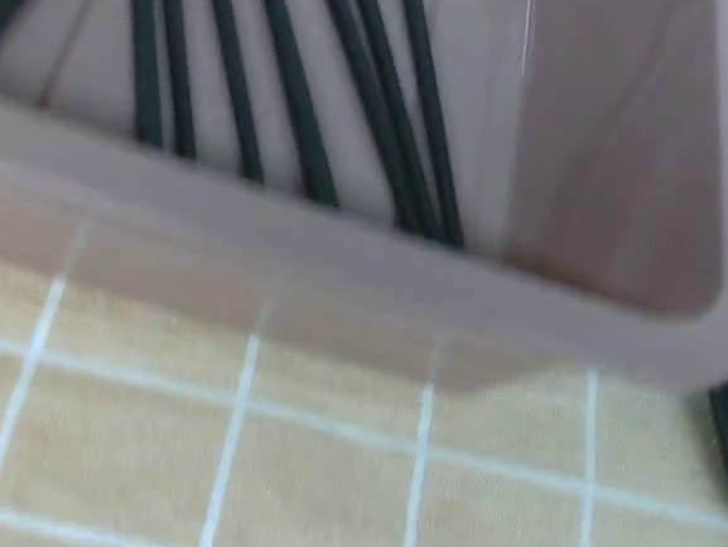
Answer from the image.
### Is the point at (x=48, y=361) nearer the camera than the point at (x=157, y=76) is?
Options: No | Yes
Yes

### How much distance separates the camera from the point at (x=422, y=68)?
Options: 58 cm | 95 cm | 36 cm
36 cm

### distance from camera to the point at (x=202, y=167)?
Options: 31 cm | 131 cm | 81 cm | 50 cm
31 cm

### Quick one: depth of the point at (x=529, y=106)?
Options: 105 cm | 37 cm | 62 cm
37 cm

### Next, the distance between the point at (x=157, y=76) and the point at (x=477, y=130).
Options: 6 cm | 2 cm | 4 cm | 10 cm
10 cm

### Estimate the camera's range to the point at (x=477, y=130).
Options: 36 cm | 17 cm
36 cm

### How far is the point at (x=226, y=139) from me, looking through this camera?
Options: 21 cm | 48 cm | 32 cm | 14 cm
32 cm

